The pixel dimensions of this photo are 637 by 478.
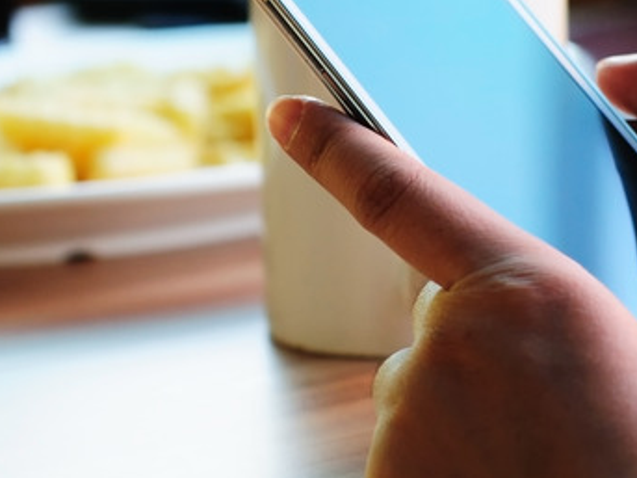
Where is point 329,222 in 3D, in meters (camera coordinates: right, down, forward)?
(0.00, -0.01, 0.60)

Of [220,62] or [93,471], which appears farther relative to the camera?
[220,62]

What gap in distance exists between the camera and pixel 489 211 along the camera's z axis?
1.55 ft

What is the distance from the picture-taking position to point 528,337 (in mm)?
452

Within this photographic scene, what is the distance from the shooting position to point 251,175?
2.35ft

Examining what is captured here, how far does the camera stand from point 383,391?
1.60 feet

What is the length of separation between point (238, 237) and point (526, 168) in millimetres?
245

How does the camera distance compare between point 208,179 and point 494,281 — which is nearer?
point 494,281

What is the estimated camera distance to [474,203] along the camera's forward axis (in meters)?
0.47

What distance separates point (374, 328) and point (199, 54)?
1.32ft

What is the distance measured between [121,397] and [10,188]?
0.52ft

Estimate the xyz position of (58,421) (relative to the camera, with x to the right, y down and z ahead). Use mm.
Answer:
(-83, 58, 561)

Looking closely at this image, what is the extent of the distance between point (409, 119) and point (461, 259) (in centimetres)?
7

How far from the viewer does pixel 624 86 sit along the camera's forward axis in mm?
618

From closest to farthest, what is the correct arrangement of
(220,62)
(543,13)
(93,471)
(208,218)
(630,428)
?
(630,428) < (93,471) < (543,13) < (208,218) < (220,62)

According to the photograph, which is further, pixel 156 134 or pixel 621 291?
pixel 156 134

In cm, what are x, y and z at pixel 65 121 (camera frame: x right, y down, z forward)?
(-11, -5, 74)

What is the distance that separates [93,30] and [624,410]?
2.64 feet

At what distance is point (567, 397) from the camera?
446 millimetres

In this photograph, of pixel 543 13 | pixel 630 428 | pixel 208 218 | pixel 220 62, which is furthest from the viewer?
pixel 220 62

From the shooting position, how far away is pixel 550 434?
445 mm

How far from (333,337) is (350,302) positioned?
15 mm

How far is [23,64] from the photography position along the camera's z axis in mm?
1061
